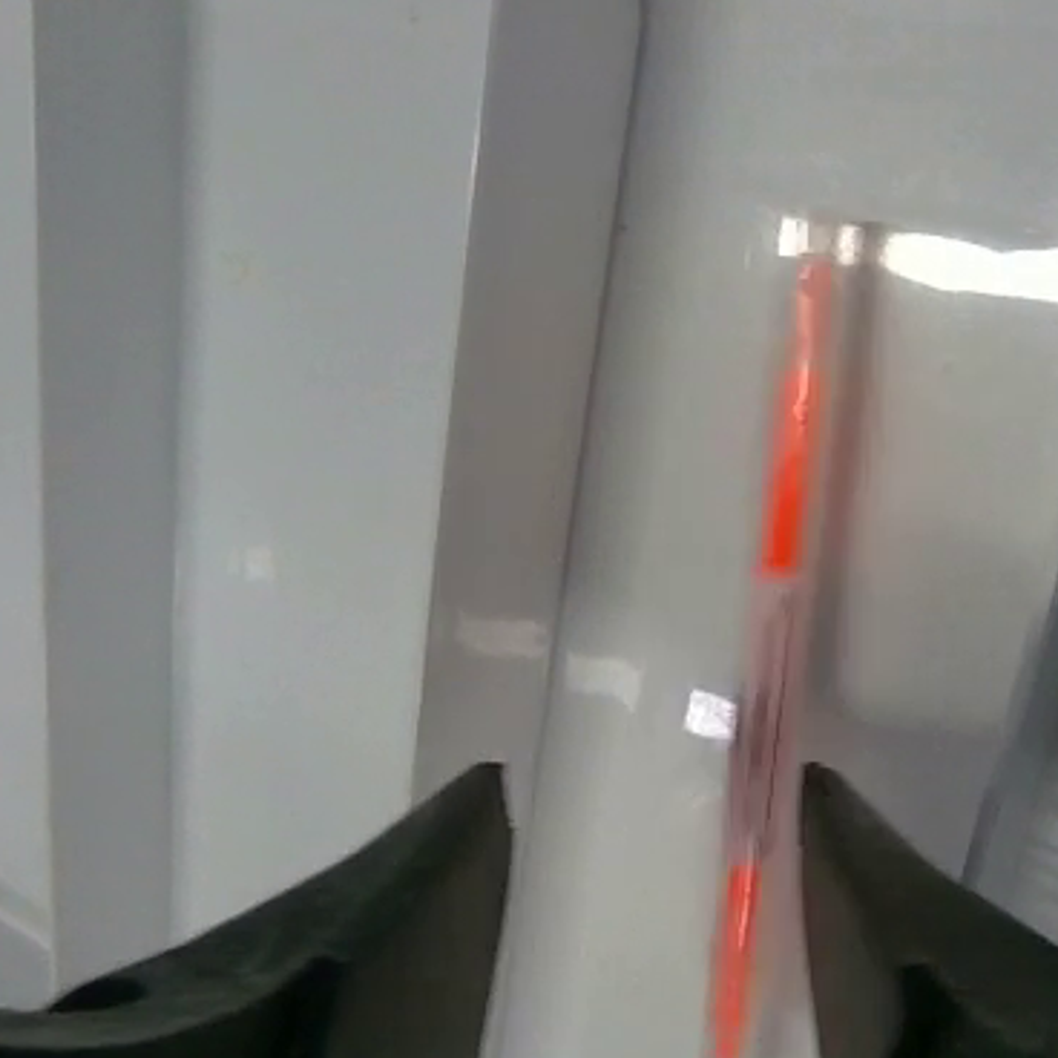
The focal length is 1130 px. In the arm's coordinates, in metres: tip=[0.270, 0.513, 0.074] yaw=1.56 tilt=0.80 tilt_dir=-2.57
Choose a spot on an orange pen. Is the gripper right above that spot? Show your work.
Orange pen: at (763, 743)
Where the gripper would land: (795, 713)
Offset right in the image ~ -0.006 m
Offset up in the image ~ -0.006 m
Image right, in the arm's axes = (cos(yaw), sin(yaw)) = (cos(1.56), sin(1.56)) = (0.011, 1.000)
Image up, in the arm's axes = (-sin(yaw), cos(yaw)) = (-1.000, 0.011)
Move = offset right * image right + offset up * image up = -0.006 * (0.011, 1.000) + (-0.006) * (-1.000, 0.011) = (0.006, -0.006) m
Target = tip + move = (0.270, 0.513) + (0.006, -0.006) = (0.276, 0.507) m
Distance to move = sqrt(0.006**2 + (-0.006)**2) = 0.008 m
Lined up (within 0.02 m)? 0.008 < 0.02, so yes
